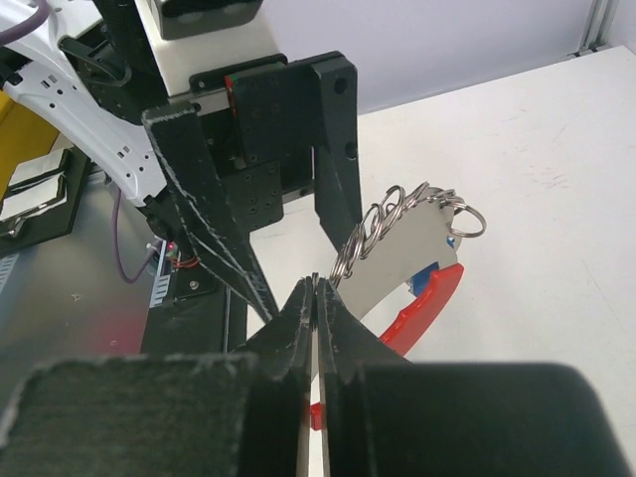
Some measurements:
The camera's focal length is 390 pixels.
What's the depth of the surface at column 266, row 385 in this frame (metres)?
0.040

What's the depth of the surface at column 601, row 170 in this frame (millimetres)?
546

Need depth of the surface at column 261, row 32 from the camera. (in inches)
7.1

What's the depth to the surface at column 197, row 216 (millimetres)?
190

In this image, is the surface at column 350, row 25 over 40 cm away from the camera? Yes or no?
yes

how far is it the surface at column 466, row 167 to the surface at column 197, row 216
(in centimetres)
52.3

